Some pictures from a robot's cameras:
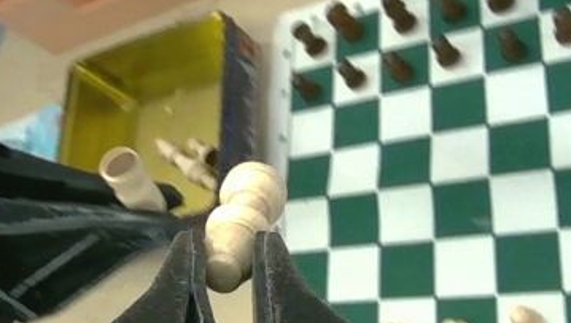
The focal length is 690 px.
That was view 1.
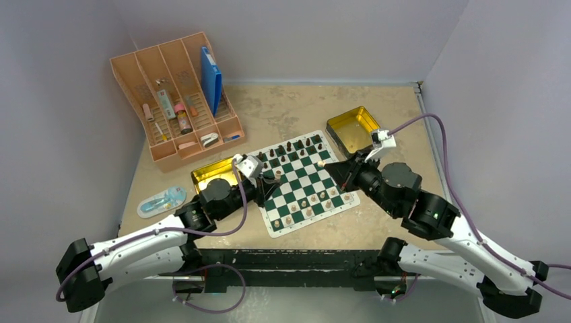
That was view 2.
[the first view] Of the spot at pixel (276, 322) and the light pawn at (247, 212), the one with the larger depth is the light pawn at (247, 212).
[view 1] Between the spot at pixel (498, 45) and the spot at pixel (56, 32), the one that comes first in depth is the spot at pixel (498, 45).
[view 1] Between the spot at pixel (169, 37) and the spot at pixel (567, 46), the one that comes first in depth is the spot at pixel (567, 46).
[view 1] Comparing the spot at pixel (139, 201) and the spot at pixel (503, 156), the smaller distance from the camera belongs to the spot at pixel (139, 201).
